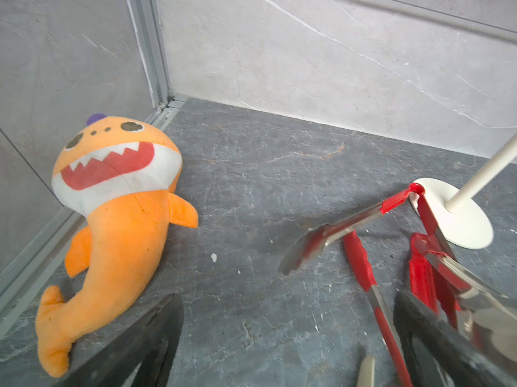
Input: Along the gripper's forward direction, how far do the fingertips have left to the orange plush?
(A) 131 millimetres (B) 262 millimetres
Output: (A) 131 millimetres
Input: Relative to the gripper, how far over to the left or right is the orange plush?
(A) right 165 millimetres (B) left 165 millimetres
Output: (B) left 165 millimetres
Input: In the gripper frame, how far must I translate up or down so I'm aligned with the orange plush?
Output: up 4 millimetres
